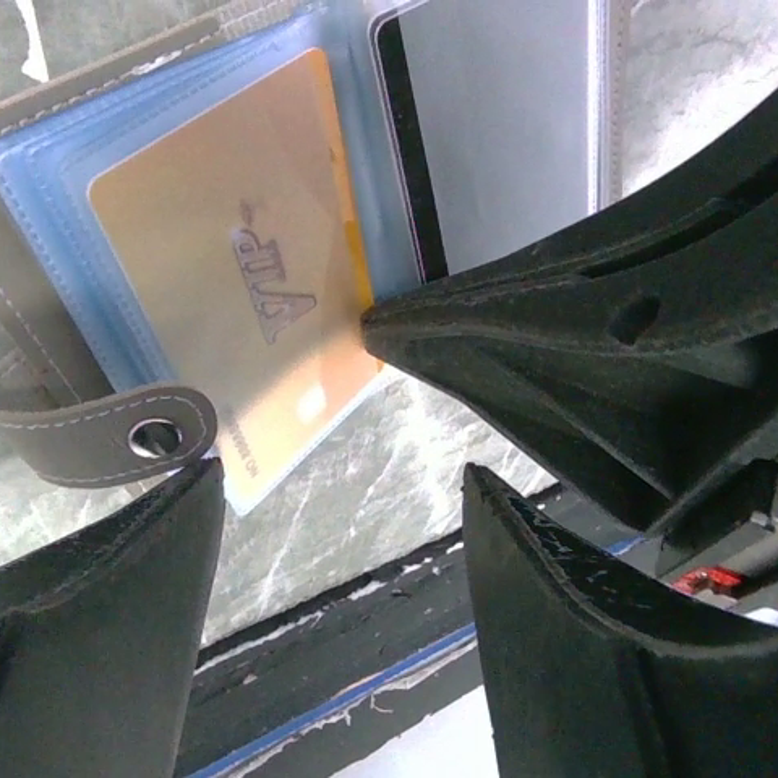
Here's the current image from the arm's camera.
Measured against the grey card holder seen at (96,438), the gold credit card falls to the right in the image.
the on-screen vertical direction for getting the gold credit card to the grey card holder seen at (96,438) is down
